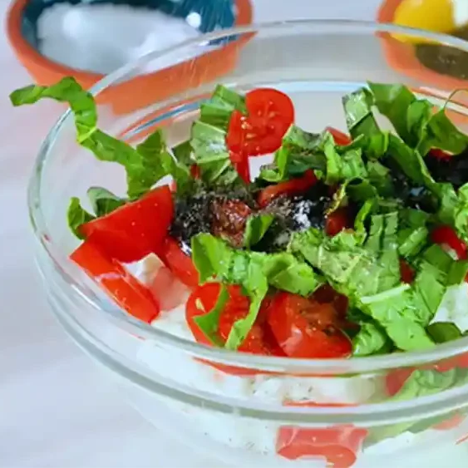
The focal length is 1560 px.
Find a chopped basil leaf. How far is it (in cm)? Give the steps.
Position in the image: (94, 136)
Endpoints: (31, 85), (155, 181)
Size in the image = √((155 - 31)² + (181 - 85)²) = 157 px
Actual size ≈ 4.5 cm
Distance from the camera = focal length × actual size / size in the image = 1560 × 4.5 / 157 = 44.7 cm
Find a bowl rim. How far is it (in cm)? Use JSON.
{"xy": [369, 361], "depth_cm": 36.6}
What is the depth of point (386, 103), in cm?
45.9
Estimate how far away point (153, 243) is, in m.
0.429
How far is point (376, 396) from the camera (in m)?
0.376
